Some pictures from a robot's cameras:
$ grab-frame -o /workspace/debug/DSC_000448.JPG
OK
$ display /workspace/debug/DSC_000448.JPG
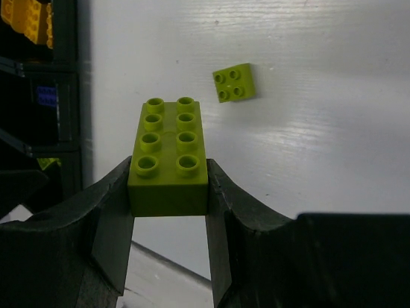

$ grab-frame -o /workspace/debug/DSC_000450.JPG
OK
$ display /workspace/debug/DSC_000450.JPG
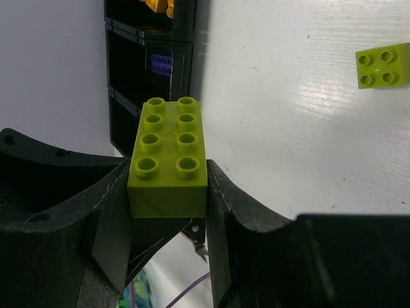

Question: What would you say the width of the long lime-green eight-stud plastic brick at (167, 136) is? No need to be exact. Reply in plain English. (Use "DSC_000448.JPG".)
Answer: The estimated width of the long lime-green eight-stud plastic brick at (167, 136) is 3 cm.

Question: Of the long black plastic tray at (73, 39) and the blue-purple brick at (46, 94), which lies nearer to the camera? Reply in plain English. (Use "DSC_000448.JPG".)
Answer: Of the long black plastic tray at (73, 39) and the blue-purple brick at (46, 94), the camera is closer to the long black plastic tray.

